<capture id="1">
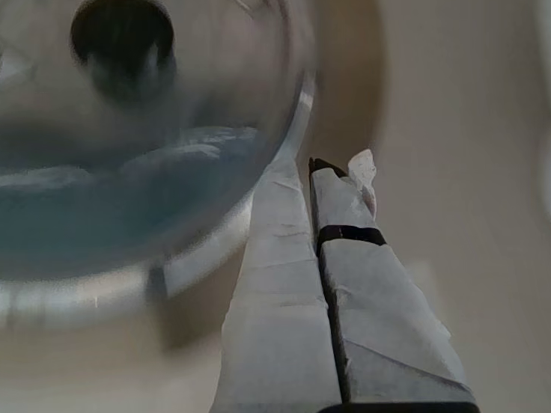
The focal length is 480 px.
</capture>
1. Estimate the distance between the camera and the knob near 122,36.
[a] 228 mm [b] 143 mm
a
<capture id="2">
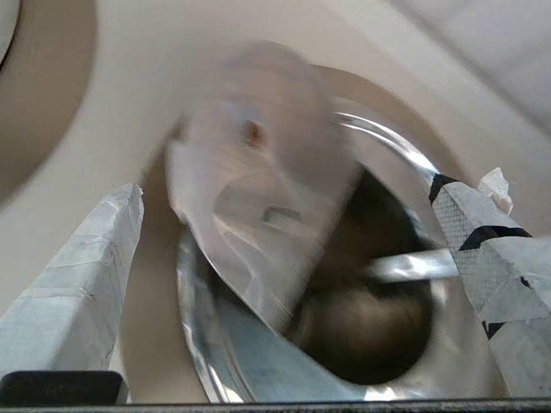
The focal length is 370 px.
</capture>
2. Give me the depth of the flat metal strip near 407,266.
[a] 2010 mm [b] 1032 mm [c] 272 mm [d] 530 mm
c
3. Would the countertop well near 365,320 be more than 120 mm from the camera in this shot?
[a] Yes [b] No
a
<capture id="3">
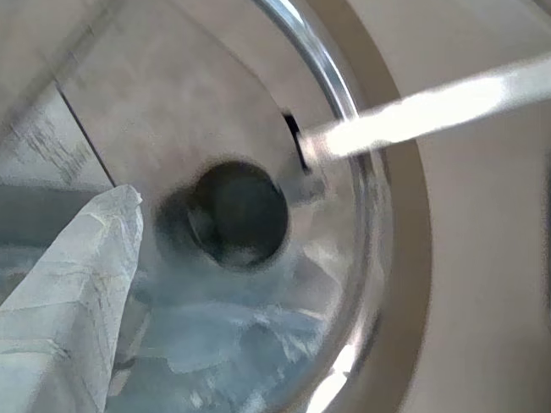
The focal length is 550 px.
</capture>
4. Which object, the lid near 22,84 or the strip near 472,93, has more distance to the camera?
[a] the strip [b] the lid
a
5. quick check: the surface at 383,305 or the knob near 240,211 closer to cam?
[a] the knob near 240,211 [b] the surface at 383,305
a
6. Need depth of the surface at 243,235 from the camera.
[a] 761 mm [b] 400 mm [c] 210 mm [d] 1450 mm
c
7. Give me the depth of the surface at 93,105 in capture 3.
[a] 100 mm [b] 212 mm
b
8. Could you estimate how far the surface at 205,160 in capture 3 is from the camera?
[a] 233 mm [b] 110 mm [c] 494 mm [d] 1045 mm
a
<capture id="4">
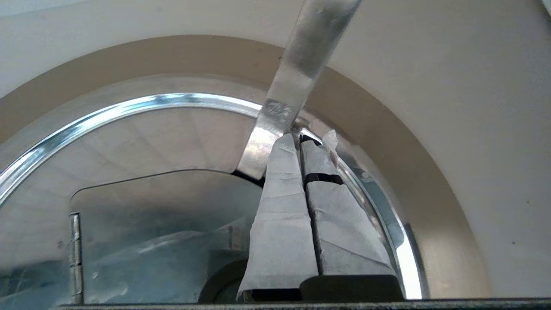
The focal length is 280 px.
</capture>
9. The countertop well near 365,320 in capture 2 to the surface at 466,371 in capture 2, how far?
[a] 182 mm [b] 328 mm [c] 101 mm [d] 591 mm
c
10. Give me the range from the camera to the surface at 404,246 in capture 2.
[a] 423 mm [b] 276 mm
b
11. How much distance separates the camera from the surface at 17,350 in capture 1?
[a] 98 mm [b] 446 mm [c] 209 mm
c
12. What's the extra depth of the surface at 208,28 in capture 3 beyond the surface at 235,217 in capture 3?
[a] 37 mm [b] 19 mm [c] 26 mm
a
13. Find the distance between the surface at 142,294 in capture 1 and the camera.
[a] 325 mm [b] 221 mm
b
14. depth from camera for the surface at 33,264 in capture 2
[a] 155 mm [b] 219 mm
a
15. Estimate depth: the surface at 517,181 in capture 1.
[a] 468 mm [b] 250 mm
b
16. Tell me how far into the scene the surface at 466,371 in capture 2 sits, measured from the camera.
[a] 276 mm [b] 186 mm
a
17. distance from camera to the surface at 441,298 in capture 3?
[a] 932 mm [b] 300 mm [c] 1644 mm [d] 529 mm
b
